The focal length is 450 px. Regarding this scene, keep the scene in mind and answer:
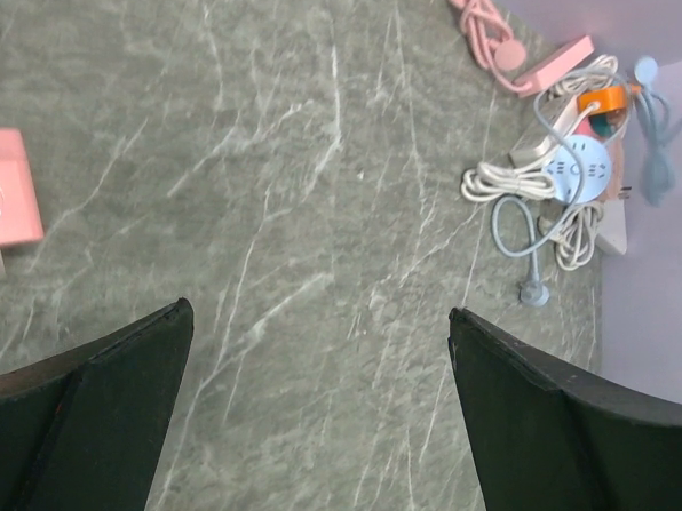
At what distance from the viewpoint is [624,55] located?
78.1 centimetres

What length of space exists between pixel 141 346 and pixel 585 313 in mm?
826

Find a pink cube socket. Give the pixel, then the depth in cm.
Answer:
(1, 202), 22.4 cm

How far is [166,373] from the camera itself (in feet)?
0.418

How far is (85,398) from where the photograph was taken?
8.7 centimetres

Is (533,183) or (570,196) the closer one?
(533,183)

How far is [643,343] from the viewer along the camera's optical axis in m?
0.795

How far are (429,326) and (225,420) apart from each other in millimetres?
258

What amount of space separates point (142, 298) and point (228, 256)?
0.074 meters

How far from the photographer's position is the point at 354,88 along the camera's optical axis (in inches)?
17.95

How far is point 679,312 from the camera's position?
2.494 ft

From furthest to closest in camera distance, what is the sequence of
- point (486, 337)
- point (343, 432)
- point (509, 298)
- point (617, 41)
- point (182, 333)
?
point (617, 41) → point (509, 298) → point (343, 432) → point (182, 333) → point (486, 337)

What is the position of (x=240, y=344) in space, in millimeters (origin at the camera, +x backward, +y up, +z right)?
(-369, -74, -83)

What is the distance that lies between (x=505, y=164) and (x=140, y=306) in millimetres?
514

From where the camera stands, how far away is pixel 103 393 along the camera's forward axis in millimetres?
94

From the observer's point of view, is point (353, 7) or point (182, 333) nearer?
point (182, 333)

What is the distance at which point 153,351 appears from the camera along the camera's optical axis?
0.119 metres

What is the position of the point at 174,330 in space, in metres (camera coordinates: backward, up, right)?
(-0.134, -0.023, -0.050)
